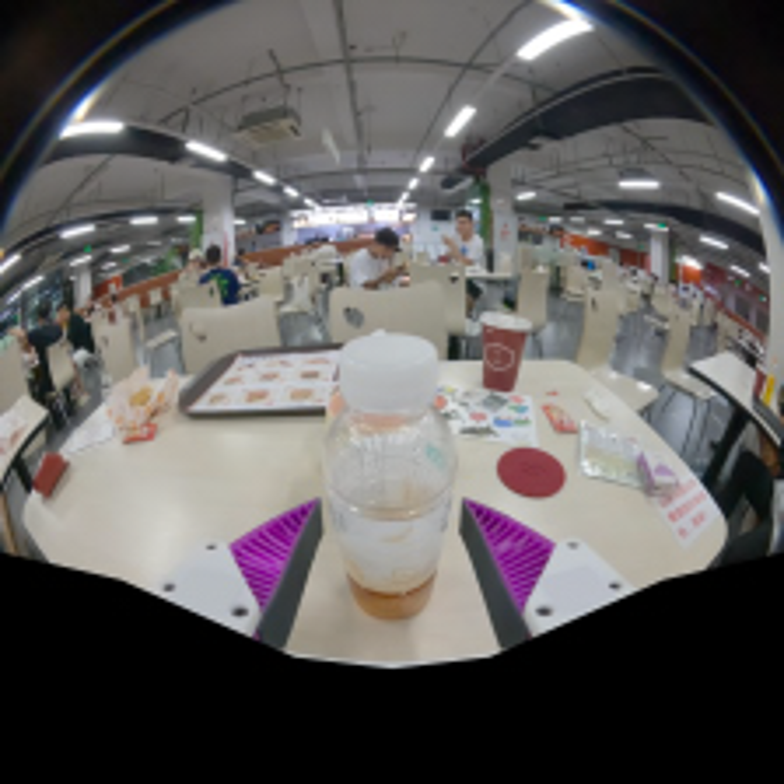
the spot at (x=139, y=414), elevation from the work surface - 2.7 cm.
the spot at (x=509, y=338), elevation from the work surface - 10.0 cm.
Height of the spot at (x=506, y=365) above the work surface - 5.0 cm.
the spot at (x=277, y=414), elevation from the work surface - 0.0 cm.
